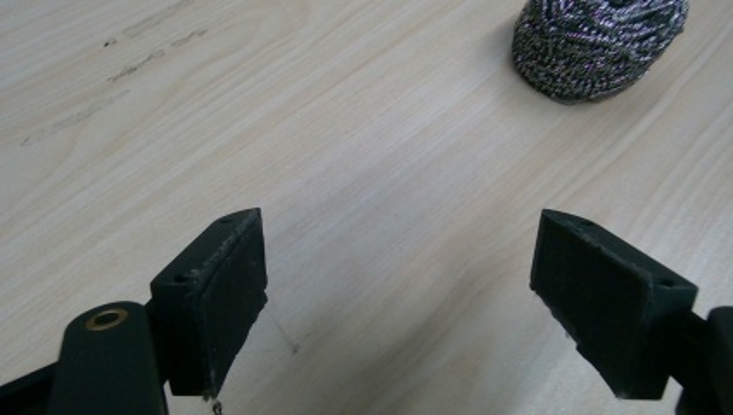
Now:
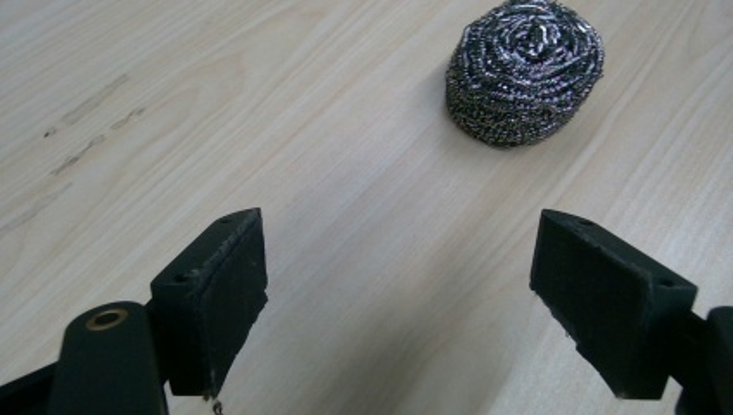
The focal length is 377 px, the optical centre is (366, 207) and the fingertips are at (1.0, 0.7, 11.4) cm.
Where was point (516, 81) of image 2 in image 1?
[598, 22]
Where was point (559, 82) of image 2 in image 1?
[642, 27]
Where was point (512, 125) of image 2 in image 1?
[584, 72]
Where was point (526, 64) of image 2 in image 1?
[610, 7]
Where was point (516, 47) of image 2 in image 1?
out of view
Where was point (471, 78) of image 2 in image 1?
[548, 21]
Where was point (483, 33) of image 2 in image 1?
out of view
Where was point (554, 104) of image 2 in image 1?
[633, 50]
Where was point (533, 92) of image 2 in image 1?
[615, 35]
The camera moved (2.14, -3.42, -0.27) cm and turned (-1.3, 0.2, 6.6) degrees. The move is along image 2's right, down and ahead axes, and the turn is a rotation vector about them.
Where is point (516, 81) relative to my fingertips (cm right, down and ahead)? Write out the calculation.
Match in image 1: (598, 22)
Lens distortion: small
With the camera's turn undone = (598, 22) rotated by (1.3, -0.2, -6.6) degrees = (576, -14)
Parallax in y = -14 - 81 = -95 px
Pixels from centre = -14 - 207 = -221 px
Depth = (focal length · move down - pixels from centre · move ahead) / parallax = (377 · (-3.42) - (-221) · (-0.27)) / (-95) = (-1289.34 - 59.67) / (-95) = -1349.01 / (-95) = 14.2 cm
Right of the camera = (x - centre x) · depth / focal length = (516 - 366) · 14.2 / 377 = 5.6 cm
Down from the camera = (y - centre y) · depth / focal length = (81 - 207) · 14.2 / 377 = -4.7 cm
From the fingertips = (right, down, depth) - fingertips = (5.6, -4.7, 14.2) - (1.0, 0.7, 11.4) = (4.6, -5.4, 2.8) cm
If I closed now, would that point be between the fingertips? no
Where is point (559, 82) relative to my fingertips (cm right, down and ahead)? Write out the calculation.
Match in image 1: (642, 27)
Lens distortion: small
With the camera's turn undone = (642, 27) rotated by (1.3, -0.2, -6.6) degrees = (620, -14)
Parallax in y = -14 - 82 = -96 px
Pixels from centre = -14 - 207 = -221 px
Depth = (focal length · move down - pixels from centre · move ahead) / parallax = (377 · (-3.42) - (-221) · (-0.27)) / (-96) = (-1289.34 - 59.67) / (-96) = -1349.01 / (-96) = 14.1 cm
Right of the camera = (x - centre x) · depth / focal length = (559 - 366) · 14.1 / 377 = 7.2 cm
Down from the camera = (y - centre y) · depth / focal length = (82 - 207) · 14.1 / 377 = -4.7 cm
From the fingertips = (right, down, depth) - fingertips = (7.2, -4.7, 14.1) - (1.0, 0.7, 11.4) = (6.2, -5.4, 2.7) cm
If I closed now, would that point be between the fingertips? no
